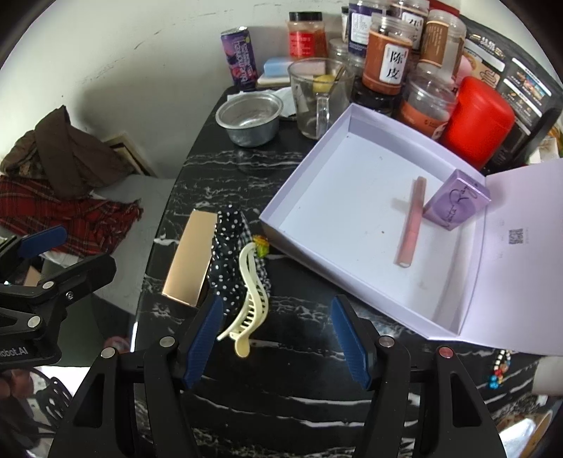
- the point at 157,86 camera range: 16.0in
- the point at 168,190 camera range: 26.0in
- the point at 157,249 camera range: 10.3in
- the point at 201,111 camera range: 19.5in
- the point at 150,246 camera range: 23.1in
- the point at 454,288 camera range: 7.1in
